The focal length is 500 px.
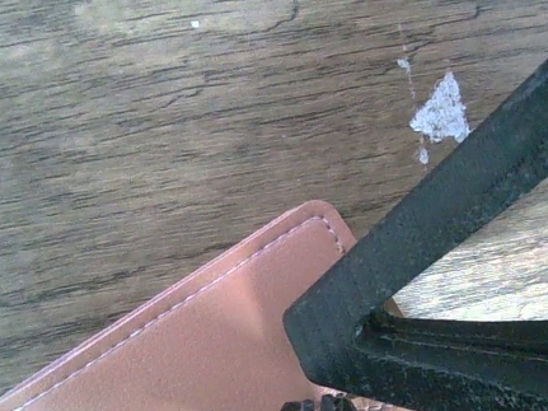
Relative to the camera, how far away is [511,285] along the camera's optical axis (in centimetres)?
12.0

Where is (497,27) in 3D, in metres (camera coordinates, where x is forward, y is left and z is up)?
(0.121, -0.055, 0.044)

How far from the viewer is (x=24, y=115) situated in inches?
4.25

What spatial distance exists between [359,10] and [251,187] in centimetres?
4.8

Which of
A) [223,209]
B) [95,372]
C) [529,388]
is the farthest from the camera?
[223,209]

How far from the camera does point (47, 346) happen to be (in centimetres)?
10.7

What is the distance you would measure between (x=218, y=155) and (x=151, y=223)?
20 millimetres

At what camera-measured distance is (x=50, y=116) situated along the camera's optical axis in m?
0.11

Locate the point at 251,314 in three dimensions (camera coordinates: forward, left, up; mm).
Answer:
(95, 4, -21)

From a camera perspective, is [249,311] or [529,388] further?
[249,311]

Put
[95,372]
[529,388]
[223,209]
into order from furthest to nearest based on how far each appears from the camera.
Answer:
1. [223,209]
2. [95,372]
3. [529,388]

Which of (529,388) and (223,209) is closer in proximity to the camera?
(529,388)

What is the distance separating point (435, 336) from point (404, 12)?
0.251 feet

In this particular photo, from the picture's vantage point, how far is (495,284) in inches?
4.71

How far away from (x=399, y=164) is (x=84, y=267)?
7.4 centimetres

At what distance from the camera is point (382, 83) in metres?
0.12

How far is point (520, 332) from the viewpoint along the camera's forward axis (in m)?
0.08

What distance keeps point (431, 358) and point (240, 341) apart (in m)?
0.04

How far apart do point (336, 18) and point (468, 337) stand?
7.6cm

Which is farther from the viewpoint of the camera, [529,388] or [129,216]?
[129,216]

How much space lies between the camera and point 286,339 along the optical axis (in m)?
0.10

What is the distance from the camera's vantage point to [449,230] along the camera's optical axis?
6.4 cm

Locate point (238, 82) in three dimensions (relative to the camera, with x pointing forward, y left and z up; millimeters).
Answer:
(113, 8, 27)
